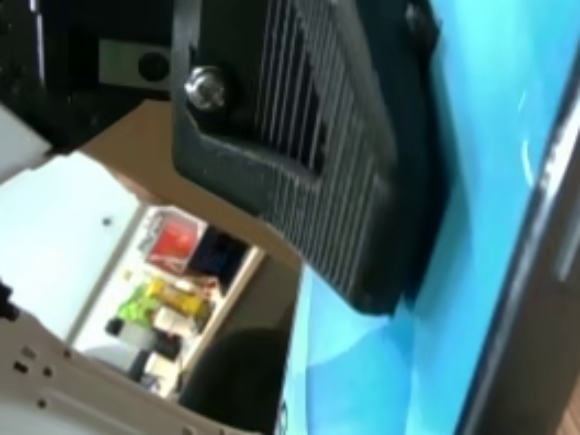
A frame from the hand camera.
Pixel (x=280, y=317) has a depth from the camera of 2.18 meters.
Pixel (x=106, y=284) lies at roughly 2.55 meters from the camera.
Depth comparison of pixel (x=255, y=425) and pixel (x=124, y=365): the farther is pixel (x=124, y=365).
Pixel (x=196, y=326) is at a depth of 2.33 meters.
The photo places pixel (x=104, y=425) at a depth of 0.41 meters.
Pixel (x=71, y=319) sits 2.62 meters from the camera.
